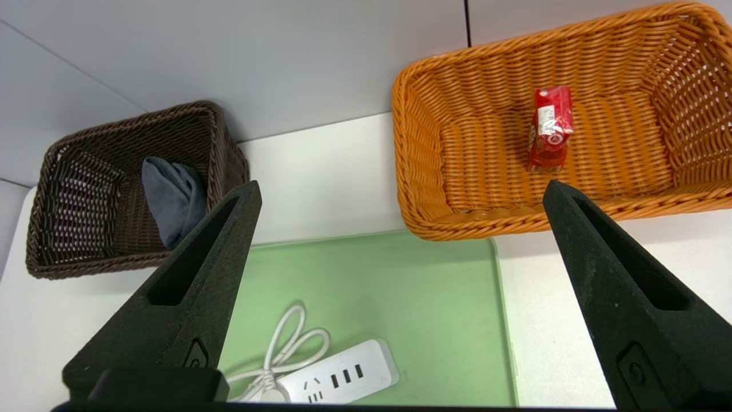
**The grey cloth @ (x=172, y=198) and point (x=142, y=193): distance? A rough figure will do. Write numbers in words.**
Five inches

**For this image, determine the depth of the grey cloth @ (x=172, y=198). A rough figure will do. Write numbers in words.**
Nineteen inches

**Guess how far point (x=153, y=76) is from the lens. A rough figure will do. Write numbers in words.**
Sixteen inches

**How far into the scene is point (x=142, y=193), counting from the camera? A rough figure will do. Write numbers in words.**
Twenty-three inches

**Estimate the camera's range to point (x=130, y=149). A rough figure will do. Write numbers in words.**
Twenty-one inches

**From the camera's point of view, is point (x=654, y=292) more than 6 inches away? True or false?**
False

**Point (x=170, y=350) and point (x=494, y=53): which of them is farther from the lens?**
Point (x=494, y=53)

